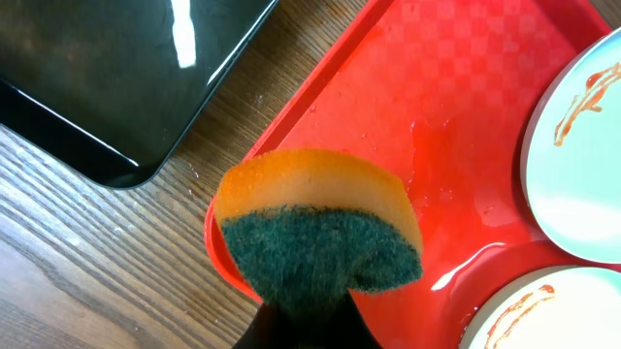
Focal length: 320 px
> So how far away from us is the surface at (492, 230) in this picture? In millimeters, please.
251 millimeters.
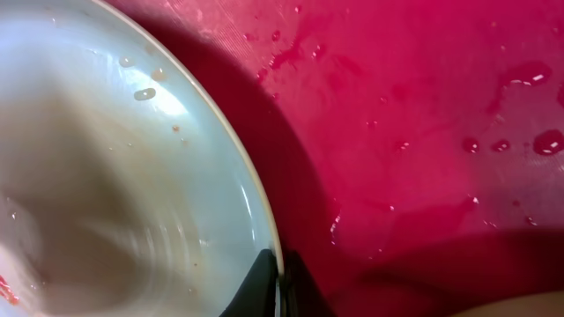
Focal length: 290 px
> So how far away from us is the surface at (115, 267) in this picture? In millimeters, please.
119 millimeters.
